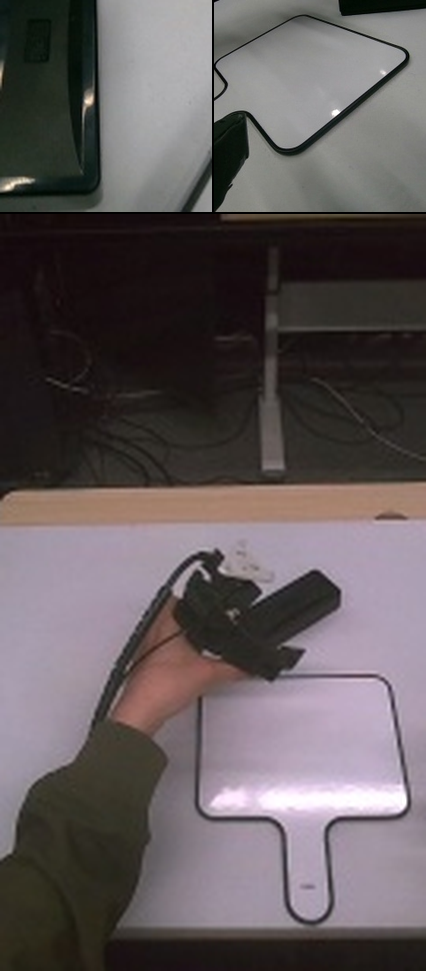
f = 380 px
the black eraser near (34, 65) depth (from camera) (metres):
0.149
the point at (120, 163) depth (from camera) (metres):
0.161
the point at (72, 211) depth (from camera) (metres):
0.153
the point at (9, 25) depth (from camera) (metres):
0.158
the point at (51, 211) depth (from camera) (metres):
0.153
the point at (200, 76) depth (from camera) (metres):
0.179
